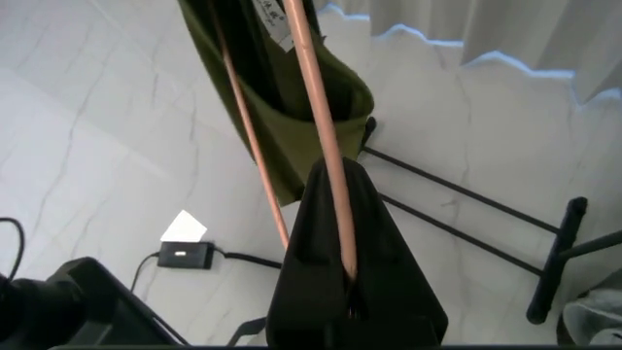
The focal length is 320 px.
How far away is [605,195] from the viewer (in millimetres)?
960

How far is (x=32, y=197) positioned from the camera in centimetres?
150.9

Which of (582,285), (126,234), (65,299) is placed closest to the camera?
(65,299)

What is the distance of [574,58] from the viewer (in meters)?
1.064

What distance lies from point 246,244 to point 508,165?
97.1 cm

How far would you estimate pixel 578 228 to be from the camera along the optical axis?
939mm

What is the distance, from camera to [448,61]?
1.287 meters

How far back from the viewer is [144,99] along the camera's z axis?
5.364ft

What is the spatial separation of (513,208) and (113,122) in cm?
181.2

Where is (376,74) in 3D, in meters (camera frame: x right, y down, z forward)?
(0.292, -0.435, 1.351)

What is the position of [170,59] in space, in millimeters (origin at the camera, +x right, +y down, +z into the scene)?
(-761, -639, 1727)

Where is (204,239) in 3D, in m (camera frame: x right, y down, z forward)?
(-0.406, 0.250, 1.229)

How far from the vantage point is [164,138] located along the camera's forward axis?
1491mm

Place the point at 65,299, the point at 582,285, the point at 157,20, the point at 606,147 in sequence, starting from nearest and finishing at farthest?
the point at 65,299 → the point at 582,285 → the point at 606,147 → the point at 157,20

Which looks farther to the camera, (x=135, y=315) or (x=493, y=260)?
(x=493, y=260)

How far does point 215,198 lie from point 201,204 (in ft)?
0.204

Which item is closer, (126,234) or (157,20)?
(126,234)

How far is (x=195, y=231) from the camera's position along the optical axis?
1251 millimetres

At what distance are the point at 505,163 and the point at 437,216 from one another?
0.985ft

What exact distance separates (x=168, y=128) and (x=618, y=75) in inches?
68.06

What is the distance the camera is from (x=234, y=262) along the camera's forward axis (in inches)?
45.77

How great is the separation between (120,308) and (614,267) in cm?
121.9

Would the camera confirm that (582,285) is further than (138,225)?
No
